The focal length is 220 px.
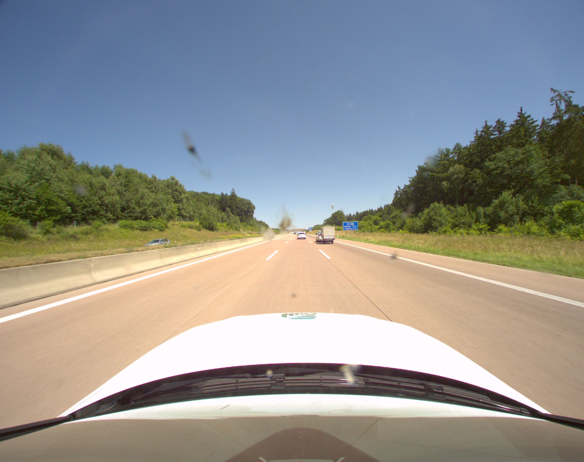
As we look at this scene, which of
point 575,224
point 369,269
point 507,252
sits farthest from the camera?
point 575,224

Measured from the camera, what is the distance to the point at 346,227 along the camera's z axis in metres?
51.5

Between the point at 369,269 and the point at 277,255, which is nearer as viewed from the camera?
the point at 369,269

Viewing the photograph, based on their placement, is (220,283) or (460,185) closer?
(220,283)

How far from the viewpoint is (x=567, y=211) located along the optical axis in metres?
24.8

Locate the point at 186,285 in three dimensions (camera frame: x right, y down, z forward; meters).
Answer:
(-3.28, 1.63, 6.55)

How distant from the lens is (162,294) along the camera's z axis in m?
5.48

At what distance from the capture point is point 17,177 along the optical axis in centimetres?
3029

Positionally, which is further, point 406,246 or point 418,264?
point 406,246

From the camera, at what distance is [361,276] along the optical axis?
7233mm

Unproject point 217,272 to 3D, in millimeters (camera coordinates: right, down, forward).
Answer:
(-3075, 1637, 8548)

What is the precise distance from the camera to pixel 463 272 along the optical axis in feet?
25.2

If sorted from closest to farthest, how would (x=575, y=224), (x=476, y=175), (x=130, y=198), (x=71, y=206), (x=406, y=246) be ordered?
(x=406, y=246) → (x=575, y=224) → (x=71, y=206) → (x=476, y=175) → (x=130, y=198)

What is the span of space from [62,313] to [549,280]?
477 inches

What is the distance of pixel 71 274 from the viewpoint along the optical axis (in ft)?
20.6

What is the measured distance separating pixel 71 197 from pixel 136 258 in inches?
1708

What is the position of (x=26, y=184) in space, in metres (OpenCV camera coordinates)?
(-39.52, -6.55, 31.98)

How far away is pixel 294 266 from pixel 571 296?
781cm

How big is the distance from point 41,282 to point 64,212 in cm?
4184

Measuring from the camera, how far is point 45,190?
32.5 meters

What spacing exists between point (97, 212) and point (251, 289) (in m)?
55.6

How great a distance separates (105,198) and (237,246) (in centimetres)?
4114

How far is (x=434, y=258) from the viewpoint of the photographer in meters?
11.6
